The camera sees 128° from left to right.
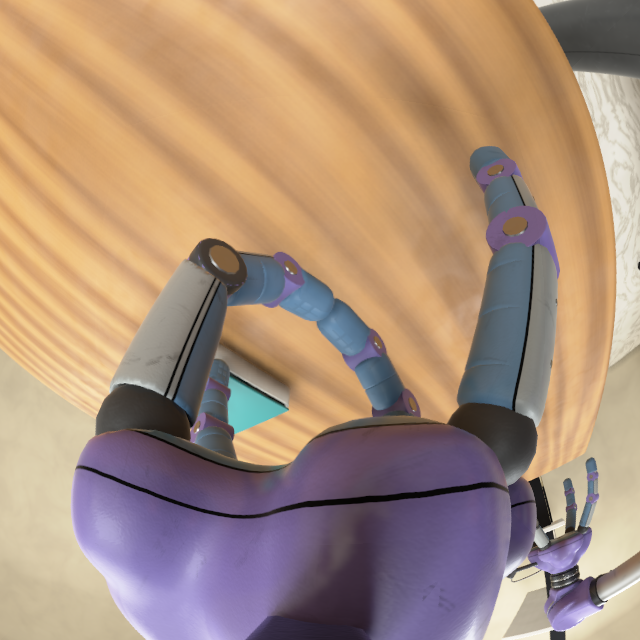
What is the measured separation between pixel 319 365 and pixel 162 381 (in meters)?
0.219

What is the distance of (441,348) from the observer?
0.251 m

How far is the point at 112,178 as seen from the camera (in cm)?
14.7

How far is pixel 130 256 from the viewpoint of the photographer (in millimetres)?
190

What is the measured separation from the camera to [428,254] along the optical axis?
0.188 meters

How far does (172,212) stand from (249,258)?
10.7cm

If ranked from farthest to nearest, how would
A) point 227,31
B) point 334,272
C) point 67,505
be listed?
point 67,505, point 334,272, point 227,31

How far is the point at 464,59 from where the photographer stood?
0.098 meters

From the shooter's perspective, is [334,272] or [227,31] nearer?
[227,31]

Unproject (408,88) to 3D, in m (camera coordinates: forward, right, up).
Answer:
(0.116, 0.049, 0.127)

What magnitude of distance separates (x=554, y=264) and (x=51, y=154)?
0.302m

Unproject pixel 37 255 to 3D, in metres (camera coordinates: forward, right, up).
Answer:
(0.181, -0.283, 0.065)

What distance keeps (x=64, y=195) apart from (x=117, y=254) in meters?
0.073

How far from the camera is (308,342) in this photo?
0.248 m

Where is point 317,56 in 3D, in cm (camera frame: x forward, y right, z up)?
(10.6, -0.1, 14.0)

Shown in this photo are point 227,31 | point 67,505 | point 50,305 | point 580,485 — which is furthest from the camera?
point 67,505

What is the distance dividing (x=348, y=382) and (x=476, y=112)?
0.258 m

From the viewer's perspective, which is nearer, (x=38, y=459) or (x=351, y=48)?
(x=351, y=48)

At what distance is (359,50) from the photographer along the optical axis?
0.338ft

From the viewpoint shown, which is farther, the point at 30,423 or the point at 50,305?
the point at 30,423

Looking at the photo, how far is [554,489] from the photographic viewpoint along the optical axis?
144.6 centimetres

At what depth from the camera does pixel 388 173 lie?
0.152 meters

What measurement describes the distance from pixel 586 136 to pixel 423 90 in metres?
0.133
